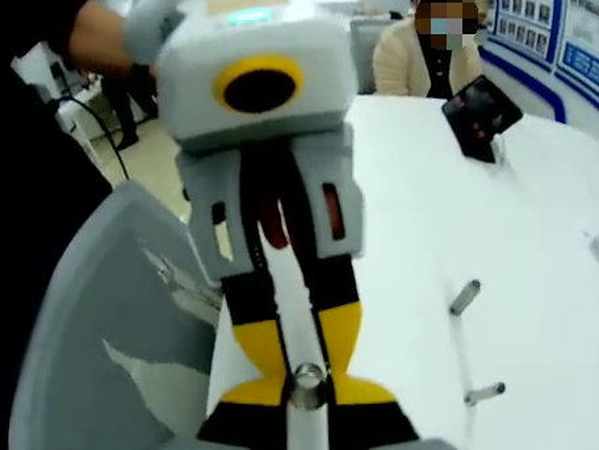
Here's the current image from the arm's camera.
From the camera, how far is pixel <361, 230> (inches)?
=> Depth: 4.8 in.
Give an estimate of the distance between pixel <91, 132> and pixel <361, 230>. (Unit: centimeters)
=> About 408.6 cm, straight-line.
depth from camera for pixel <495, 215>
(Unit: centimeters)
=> Close to 33.9 cm.
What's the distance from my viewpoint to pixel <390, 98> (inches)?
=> I'd say 24.8 in.
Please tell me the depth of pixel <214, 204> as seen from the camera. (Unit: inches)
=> Roughly 4.7 in from the viewpoint.
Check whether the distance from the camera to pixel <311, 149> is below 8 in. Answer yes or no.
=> Yes.
